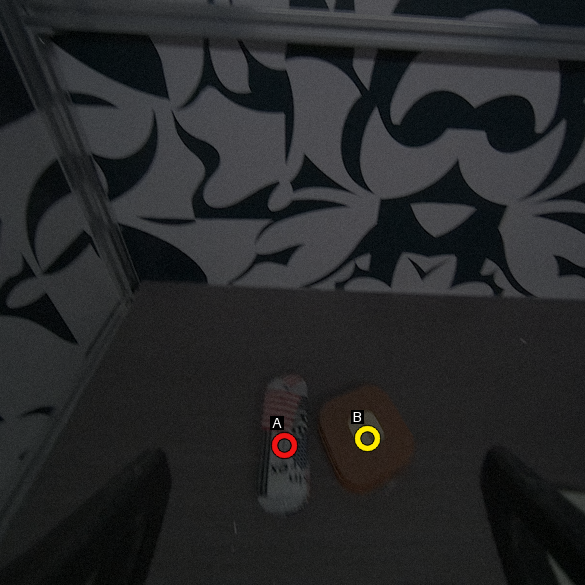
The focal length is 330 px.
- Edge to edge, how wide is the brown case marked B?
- 0.110 m.
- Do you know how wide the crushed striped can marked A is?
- 0.059 m.
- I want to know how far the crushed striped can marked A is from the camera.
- 0.396 m.
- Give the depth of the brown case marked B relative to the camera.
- 0.419 m.
